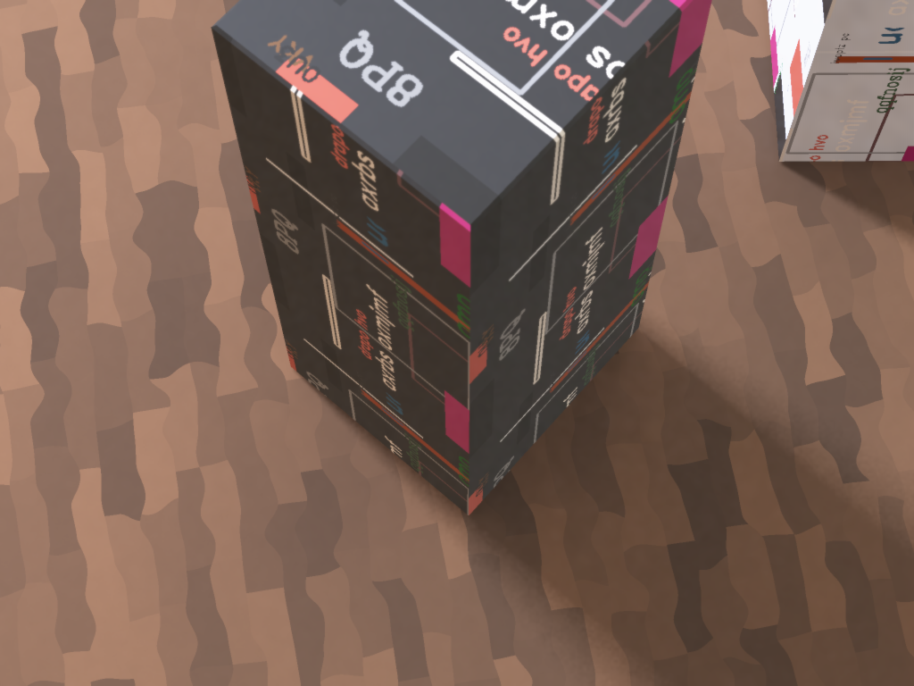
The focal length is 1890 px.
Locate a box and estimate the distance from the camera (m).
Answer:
[459,203], 0.361 m

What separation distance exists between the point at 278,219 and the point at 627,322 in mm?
131

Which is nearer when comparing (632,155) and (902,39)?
(632,155)

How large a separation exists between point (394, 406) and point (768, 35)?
185 mm

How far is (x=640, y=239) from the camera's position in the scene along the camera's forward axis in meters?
0.480

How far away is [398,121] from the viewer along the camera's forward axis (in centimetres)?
36.7

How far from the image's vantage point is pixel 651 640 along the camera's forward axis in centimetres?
52.0

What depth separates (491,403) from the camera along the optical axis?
46.5 centimetres

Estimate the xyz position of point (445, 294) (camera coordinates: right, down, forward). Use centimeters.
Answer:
(-0.2, -1.0, 39.8)

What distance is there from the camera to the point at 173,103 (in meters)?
0.583

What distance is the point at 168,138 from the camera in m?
0.579

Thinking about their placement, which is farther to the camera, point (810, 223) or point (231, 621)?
point (810, 223)

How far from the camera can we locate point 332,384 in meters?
0.530

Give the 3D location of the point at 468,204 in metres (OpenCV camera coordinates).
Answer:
(0.002, -0.026, 0.361)

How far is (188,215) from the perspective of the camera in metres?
0.569

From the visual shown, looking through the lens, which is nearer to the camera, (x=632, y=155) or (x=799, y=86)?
(x=632, y=155)

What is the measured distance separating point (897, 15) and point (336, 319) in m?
0.168

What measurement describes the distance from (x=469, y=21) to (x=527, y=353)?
0.109m
